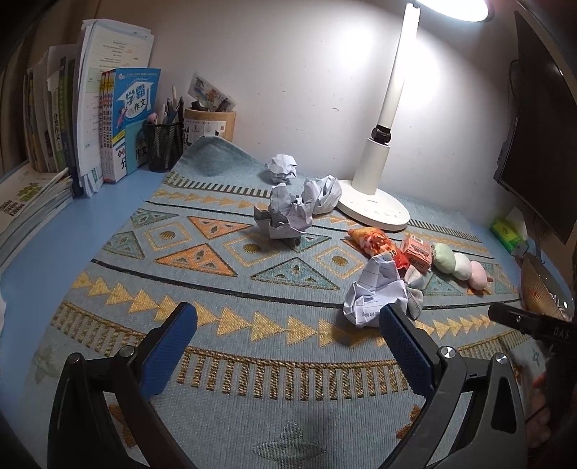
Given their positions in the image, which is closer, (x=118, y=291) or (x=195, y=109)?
(x=118, y=291)

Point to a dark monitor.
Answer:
[541, 119]

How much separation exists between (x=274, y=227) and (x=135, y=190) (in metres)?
0.256

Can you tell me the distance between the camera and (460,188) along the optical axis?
43.9 cm

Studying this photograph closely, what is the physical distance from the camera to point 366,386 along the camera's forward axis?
131mm

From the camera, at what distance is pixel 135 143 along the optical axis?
332 millimetres

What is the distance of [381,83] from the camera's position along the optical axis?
32.7 centimetres

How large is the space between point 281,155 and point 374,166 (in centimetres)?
17.0

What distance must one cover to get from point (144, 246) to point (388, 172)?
473 mm

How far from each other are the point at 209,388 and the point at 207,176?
0.337 meters

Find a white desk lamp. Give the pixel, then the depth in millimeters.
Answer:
(375, 206), 354 millimeters

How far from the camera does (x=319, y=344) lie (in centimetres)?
15.9

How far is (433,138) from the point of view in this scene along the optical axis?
0.379 meters

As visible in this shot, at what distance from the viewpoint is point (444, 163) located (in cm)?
41.0

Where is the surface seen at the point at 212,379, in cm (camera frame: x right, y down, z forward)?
(-4.9, 9.4, 12.1)

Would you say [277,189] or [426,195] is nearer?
[277,189]

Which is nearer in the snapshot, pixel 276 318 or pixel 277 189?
pixel 276 318

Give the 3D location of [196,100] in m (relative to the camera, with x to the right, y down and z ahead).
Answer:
(-0.162, -0.252, 0.319)

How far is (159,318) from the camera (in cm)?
14.7
